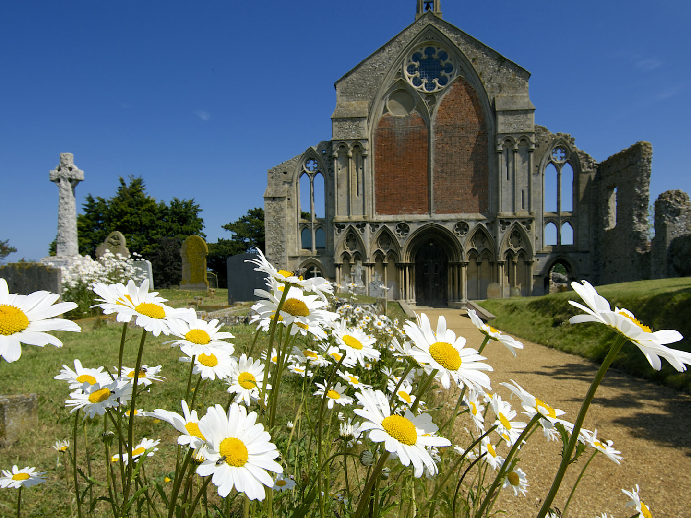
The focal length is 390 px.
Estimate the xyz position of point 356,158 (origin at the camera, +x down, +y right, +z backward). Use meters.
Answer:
(-5.20, 0.51, -20.13)

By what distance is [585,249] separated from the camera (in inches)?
797

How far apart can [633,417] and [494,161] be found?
17.0 m

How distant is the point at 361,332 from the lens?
2.33 metres

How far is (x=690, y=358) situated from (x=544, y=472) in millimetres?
3149

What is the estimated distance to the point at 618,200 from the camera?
18890mm

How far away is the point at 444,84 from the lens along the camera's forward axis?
2082 centimetres

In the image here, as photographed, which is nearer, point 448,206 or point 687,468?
point 687,468

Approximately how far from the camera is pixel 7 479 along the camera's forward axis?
145 cm

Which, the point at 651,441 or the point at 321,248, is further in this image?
the point at 321,248

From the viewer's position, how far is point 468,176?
20.3 m

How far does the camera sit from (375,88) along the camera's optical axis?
804 inches

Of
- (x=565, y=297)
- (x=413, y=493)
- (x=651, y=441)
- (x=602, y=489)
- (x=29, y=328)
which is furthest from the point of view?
(x=565, y=297)

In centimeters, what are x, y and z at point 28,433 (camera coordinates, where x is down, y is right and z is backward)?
(154, -281, -332)

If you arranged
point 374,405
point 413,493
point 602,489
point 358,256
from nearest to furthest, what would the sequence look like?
point 374,405, point 413,493, point 602,489, point 358,256

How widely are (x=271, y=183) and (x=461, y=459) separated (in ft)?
66.9

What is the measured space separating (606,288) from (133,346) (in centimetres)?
1225

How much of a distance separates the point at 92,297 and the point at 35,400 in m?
7.38

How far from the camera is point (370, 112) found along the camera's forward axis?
20389mm

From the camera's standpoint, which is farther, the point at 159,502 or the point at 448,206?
the point at 448,206

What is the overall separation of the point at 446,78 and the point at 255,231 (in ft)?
78.5

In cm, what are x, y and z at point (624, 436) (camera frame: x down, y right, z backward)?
(196, 307, -450)

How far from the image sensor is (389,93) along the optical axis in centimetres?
2062
